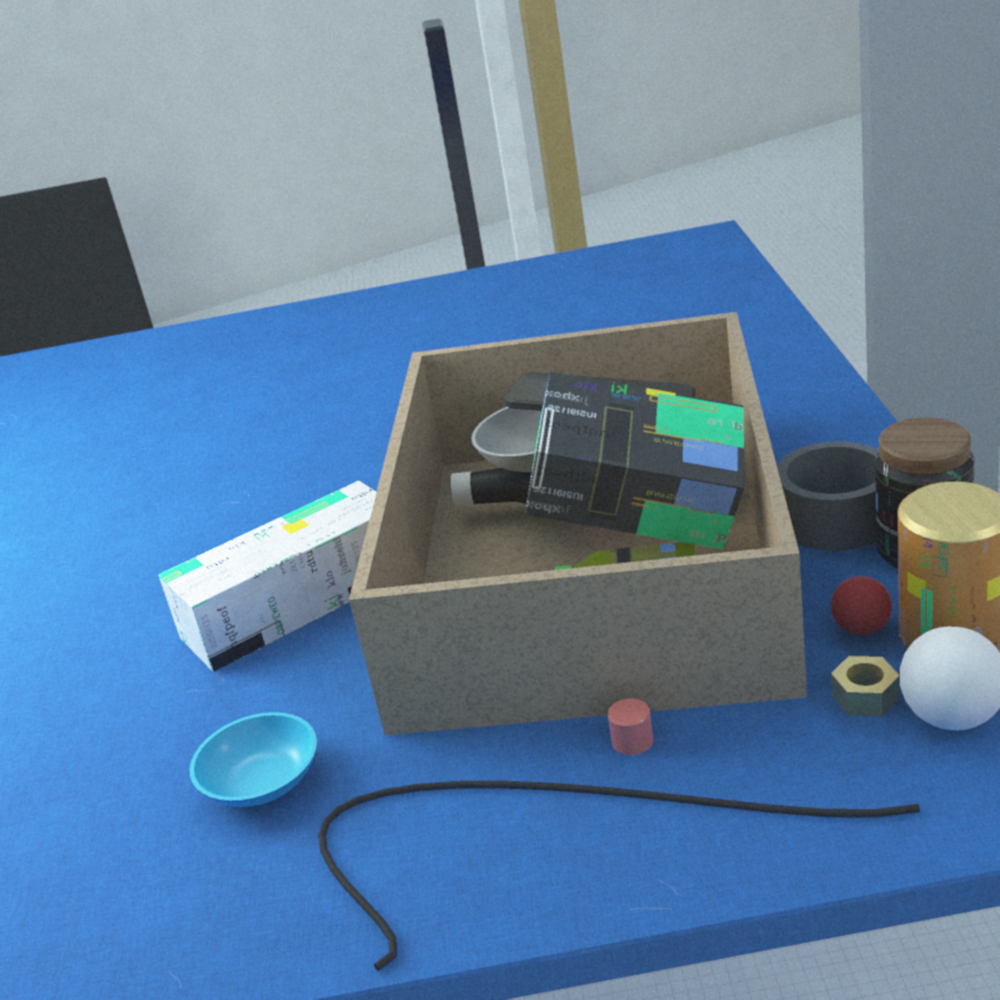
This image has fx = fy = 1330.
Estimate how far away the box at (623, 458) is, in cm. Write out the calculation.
True span ≈ 15.4 cm
Edges: (537, 443), (743, 479)
Span in the image = sqrt((743 - 537)^2 + (479 - 443)^2) = 209 px
Depth = focal length * true span / span in the image = 1330 * 15.4 / 209 = 98.0 cm
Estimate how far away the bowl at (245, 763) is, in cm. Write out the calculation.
True span ≈ 8.9 cm
Edges: (194, 784), (315, 735)
Span in the image = sqrt((315 - 194)^2 + (784 - 735)^2) = 131 px
Depth = focal length * true span / span in the image = 1330 * 8.9 / 131 = 90.4 cm
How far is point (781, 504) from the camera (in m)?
0.916
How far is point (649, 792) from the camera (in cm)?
85.9
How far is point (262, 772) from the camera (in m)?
0.939
